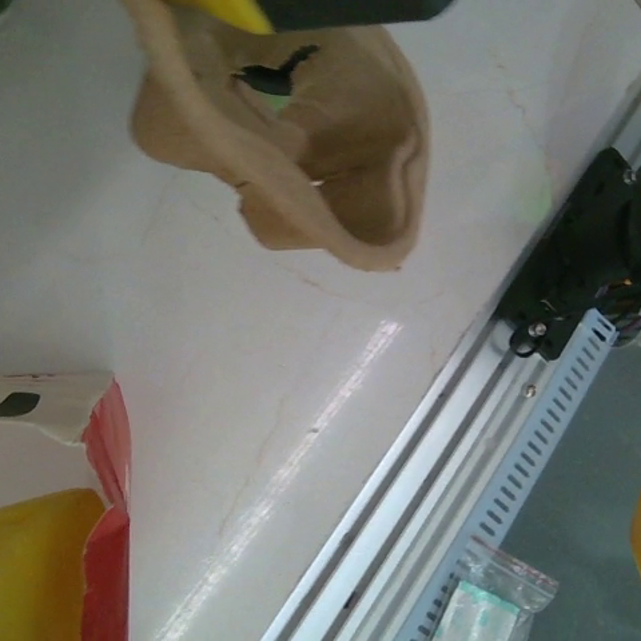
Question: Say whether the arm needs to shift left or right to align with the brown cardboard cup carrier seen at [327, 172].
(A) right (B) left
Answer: B

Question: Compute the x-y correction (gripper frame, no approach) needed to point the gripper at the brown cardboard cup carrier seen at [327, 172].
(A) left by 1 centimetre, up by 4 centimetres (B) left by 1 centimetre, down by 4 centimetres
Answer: A

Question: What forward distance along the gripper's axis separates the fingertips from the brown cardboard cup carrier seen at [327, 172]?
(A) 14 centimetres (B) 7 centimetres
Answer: A

